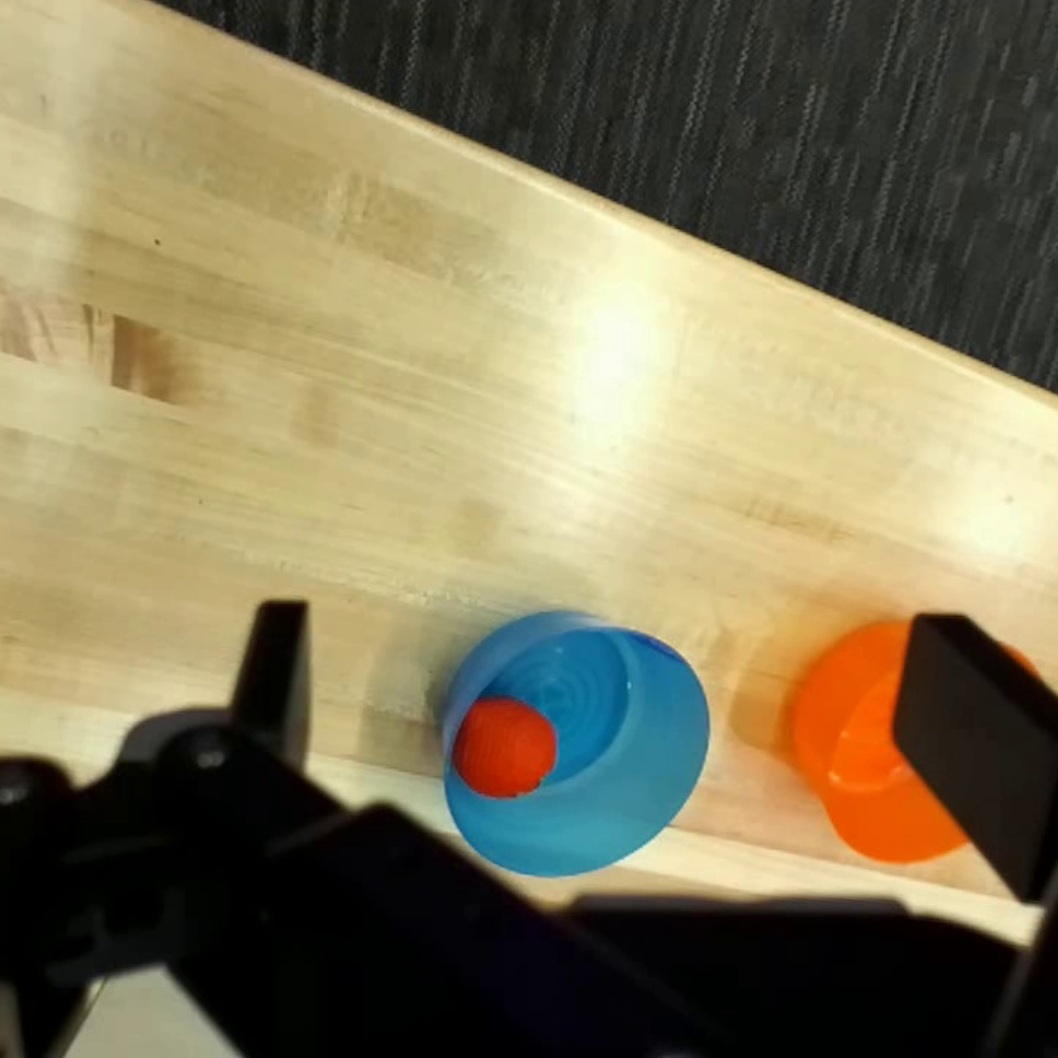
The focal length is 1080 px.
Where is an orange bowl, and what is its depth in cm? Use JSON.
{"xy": [828, 722], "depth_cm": 51.6}
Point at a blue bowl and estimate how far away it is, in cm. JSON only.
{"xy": [610, 814], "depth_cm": 49.4}
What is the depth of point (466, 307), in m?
0.429
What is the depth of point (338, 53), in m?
1.338
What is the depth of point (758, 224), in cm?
156.4
